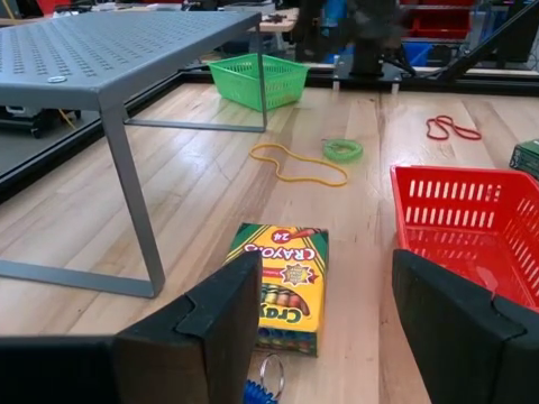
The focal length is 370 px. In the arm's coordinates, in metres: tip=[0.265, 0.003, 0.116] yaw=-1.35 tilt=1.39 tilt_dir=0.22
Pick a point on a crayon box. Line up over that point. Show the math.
Crayon box: at (284, 281)
Spot straight below the gripper: below the picture
Offset right in the picture ~ -0.021 m
Offset up in the picture ~ 0.101 m
Picture right, in the arm's axes = (cos(yaw), sin(yaw)) = (cos(-1.35), sin(-1.35)) = (0.219, -0.976)
Picture up, in the arm's axes = (-sin(yaw), cos(yaw)) = (0.976, 0.219)
Move = offset right * picture right + offset up * picture up = -0.021 * (0.219, -0.976) + 0.101 * (0.976, 0.219) = (0.094, 0.043) m
New position = tip + move = (0.265, 0.003) + (0.094, 0.043) = (0.359, 0.046) m
Distance to move = sqrt(0.094**2 + 0.043**2) = 0.103 m
Already lined up (within 0.02 m)? 0.103 >= 0.02, so no
